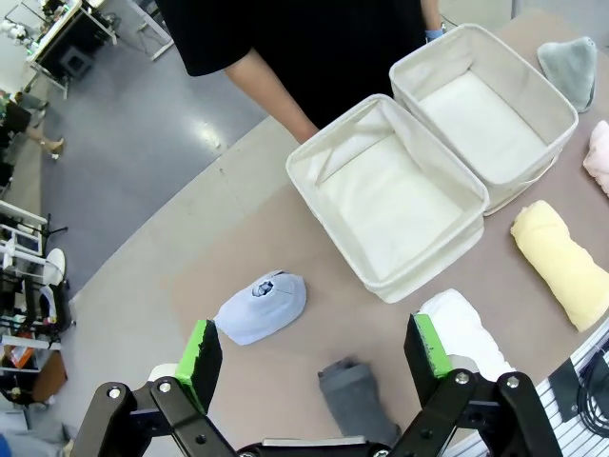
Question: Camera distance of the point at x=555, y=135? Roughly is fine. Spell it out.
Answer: Forty-eight centimetres

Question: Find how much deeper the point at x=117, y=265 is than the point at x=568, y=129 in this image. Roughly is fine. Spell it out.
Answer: One hundred sixty-nine centimetres

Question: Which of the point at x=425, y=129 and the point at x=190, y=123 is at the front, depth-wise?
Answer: The point at x=425, y=129

